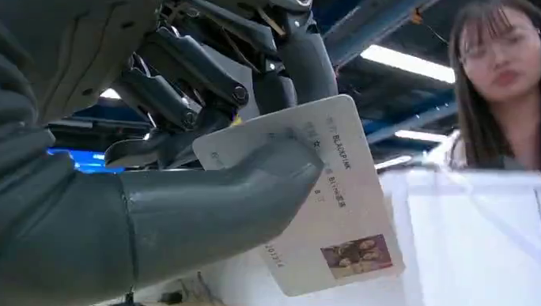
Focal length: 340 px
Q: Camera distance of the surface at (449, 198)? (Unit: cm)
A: Close to 31.6 cm.
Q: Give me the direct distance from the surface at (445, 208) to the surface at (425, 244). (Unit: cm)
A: Roughly 4.6 cm in a straight line.
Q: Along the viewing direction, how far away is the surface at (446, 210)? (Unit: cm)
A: Depth: 31.0 cm.
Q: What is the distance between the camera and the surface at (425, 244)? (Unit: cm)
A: Approximately 28.8 cm.
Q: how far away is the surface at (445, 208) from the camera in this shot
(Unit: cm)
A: Somewhere near 31.0 cm.
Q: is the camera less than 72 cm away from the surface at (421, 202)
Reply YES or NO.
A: YES
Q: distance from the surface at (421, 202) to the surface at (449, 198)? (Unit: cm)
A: roughly 3.9 cm
